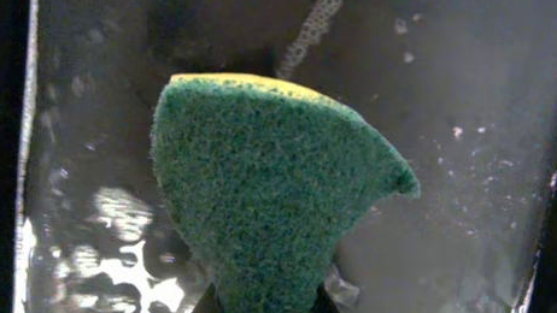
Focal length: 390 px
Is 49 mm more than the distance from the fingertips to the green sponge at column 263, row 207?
Yes
